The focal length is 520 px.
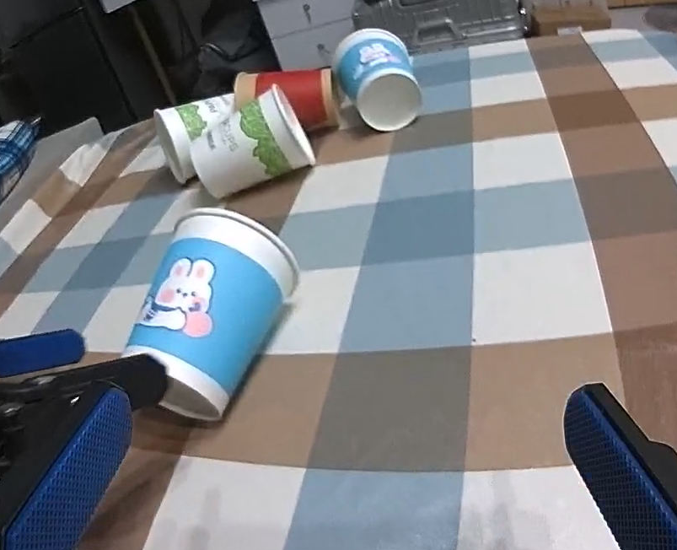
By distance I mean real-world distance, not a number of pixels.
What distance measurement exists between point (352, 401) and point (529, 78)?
335mm

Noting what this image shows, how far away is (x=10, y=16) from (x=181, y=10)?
2.571 feet

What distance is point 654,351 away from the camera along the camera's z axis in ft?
0.60

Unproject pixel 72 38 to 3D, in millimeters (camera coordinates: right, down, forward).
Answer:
(-1068, -917, 1718)

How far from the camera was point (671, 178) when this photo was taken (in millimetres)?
256

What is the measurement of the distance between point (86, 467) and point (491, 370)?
6.46 inches

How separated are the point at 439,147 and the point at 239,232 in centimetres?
18.7

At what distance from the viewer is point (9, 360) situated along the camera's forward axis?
0.703ft

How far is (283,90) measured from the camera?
40.8 cm

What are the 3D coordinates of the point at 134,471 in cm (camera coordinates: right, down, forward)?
(-9.6, 9.3, 22.0)

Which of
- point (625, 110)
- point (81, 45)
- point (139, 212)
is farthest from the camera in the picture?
point (81, 45)

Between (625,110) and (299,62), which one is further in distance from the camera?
(299,62)

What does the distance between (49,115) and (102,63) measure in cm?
43.8

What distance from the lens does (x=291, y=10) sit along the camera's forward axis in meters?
1.56

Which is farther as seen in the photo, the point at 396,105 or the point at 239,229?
the point at 396,105

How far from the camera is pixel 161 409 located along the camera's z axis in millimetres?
246

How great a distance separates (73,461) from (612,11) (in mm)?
2198

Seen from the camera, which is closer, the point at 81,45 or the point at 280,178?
the point at 280,178

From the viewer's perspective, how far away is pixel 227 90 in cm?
186.1

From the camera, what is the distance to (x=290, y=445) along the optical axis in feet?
0.69

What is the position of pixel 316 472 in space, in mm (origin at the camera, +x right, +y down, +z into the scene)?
(-9, 78, 196)

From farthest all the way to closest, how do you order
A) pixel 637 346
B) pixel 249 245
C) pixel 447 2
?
pixel 447 2
pixel 249 245
pixel 637 346

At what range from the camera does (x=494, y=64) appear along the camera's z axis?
0.46m
